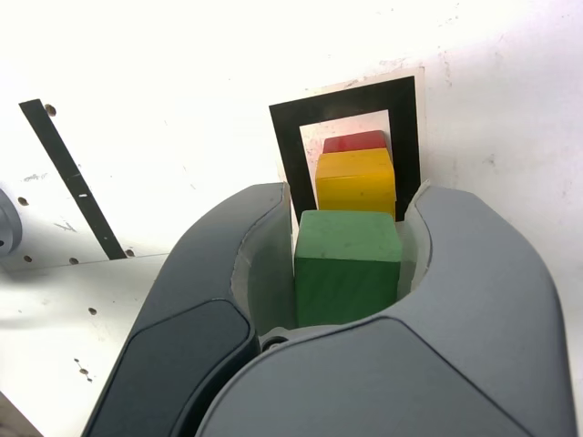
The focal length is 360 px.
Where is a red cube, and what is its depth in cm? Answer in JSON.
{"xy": [356, 142], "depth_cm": 23.8}
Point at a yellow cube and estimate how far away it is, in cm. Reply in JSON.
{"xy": [356, 180], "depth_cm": 18.2}
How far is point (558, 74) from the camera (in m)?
0.213
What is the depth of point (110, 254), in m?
0.335
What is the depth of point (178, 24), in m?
0.228
